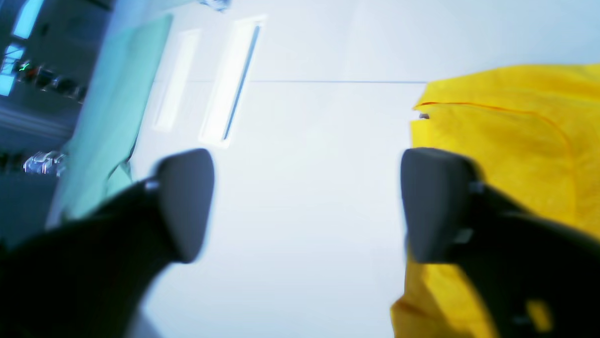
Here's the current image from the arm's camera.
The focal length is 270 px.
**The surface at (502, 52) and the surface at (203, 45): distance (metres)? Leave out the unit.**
0.505

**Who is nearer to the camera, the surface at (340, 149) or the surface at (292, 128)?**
surface at (340, 149)

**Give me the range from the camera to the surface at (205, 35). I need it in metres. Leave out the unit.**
0.543

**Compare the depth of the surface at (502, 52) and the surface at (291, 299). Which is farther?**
surface at (291, 299)

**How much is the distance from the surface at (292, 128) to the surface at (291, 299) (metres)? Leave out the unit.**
0.210

